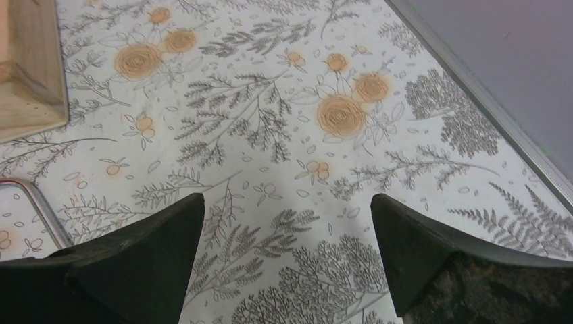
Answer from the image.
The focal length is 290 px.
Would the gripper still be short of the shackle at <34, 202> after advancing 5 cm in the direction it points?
No.

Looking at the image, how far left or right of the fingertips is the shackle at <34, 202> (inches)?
Left by 6.9 in.

